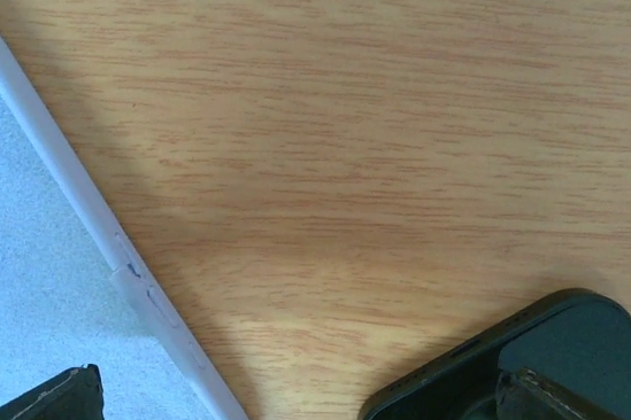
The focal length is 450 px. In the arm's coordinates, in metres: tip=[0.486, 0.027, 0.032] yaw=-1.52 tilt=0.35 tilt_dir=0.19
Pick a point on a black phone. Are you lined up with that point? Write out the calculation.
Black phone: pixel (576, 337)
Where the gripper would land: (302, 357)
Offset right in the picture ≈ 0.063 m
Offset up in the picture ≈ 0.008 m
Picture right, in the arm's axes = (cos(yaw), sin(yaw)) = (cos(-1.52), sin(-1.52)) = (0.051, -0.999)
Picture up, in the arm's axes = (-sin(yaw), cos(yaw)) = (0.999, 0.051)
Move = offset right × picture right + offset up × picture up = 0.063 × (0.051, -0.999) + 0.008 × (0.999, 0.051) = (0.011, -0.063) m
New position = tip + move = (0.486, 0.027) + (0.011, -0.063) = (0.497, -0.036) m
Distance to move = √(0.011² + (-0.063)²) = 0.064 m
Lined up (within 0.02 m)? 0.064 ≥ 0.02, so no
